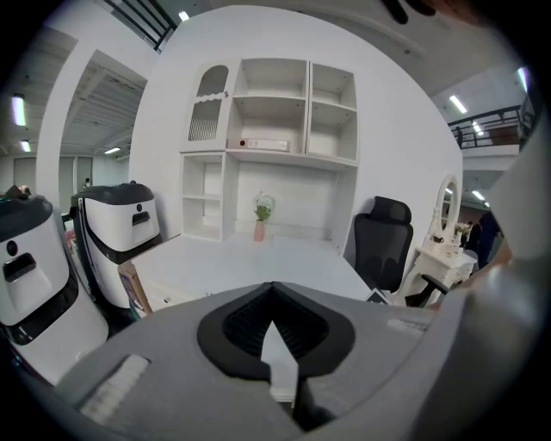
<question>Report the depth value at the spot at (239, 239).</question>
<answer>~808 millimeters</answer>
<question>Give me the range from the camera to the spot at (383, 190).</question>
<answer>~827 millimeters</answer>
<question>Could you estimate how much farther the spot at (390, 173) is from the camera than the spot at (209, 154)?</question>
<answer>~175 millimeters</answer>
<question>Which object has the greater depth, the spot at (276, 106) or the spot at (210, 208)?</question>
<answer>The spot at (210, 208)</answer>
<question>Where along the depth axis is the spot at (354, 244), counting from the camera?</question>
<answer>~897 millimeters</answer>
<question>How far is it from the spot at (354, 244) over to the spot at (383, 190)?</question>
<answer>~482 millimeters</answer>
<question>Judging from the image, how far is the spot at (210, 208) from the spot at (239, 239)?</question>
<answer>~374 millimeters</answer>
